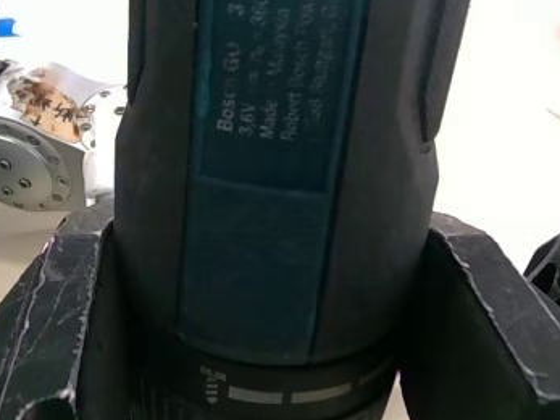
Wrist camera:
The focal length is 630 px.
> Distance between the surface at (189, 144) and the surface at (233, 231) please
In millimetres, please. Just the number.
10
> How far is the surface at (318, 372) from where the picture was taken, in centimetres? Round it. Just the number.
7
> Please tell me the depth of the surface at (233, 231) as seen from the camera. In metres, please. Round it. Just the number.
0.07
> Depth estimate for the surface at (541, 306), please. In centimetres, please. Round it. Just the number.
7
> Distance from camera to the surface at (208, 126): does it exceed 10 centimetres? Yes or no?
no
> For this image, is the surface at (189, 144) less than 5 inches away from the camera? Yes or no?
yes
